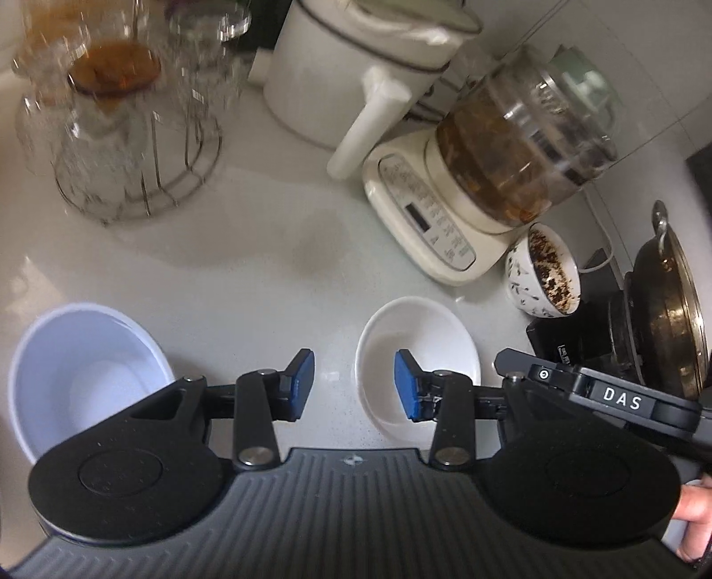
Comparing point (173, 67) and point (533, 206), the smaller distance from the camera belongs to point (173, 67).
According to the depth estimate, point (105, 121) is 144 mm from the camera.
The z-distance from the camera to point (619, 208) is 640 mm.
